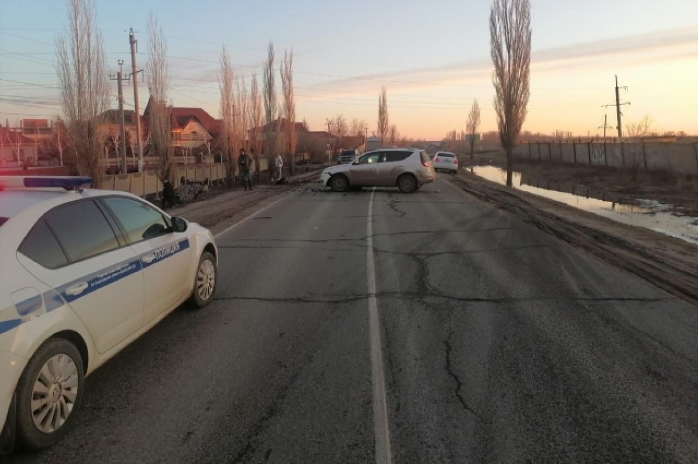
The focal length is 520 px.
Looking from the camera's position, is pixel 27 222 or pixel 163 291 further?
pixel 163 291

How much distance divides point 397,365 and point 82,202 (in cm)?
281

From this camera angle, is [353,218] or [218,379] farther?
[353,218]

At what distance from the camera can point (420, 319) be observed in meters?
5.48

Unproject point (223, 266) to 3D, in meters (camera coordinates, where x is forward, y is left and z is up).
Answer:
(7.96, 1.93, -0.54)

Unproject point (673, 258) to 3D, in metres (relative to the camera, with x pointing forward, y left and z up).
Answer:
(8.83, -5.53, -0.46)

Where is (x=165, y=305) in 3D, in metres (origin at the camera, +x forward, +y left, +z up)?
(4.72, 1.68, -0.67)

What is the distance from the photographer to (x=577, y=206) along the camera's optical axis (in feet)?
64.7

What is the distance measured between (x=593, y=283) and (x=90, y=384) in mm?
6050

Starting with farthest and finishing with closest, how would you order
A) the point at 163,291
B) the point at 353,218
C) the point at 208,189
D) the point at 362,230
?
the point at 208,189, the point at 353,218, the point at 362,230, the point at 163,291

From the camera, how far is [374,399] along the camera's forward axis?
12.2 feet

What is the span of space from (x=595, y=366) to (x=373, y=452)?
7.32ft

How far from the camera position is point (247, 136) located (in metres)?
31.8

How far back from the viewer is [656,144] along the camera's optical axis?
1116 inches

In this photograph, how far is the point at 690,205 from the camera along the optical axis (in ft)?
60.3

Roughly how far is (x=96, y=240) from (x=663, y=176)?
2894 centimetres

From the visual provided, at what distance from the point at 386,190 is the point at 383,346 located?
1836 cm

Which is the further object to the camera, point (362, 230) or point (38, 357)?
point (362, 230)

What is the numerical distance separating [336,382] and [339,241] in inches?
247

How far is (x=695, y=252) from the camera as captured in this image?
379 inches

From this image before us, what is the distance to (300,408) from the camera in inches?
140

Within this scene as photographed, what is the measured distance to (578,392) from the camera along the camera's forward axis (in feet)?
12.5

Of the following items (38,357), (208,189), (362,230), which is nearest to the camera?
(38,357)
